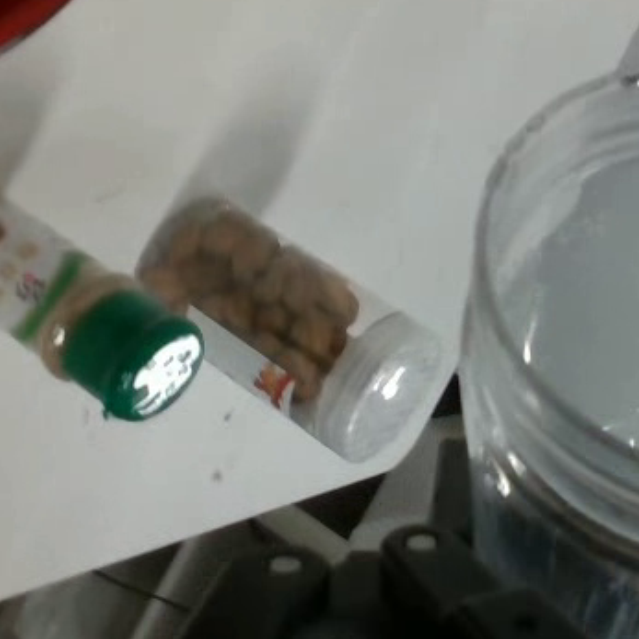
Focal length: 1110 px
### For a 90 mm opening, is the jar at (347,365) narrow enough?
Yes.

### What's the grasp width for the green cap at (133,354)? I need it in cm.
3.8 cm.

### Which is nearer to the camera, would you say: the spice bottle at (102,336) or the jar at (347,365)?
The spice bottle.

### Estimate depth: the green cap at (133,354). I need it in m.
0.326 m.

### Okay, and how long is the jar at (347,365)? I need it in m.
0.134 m.

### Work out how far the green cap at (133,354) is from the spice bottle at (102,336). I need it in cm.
1.2 cm.

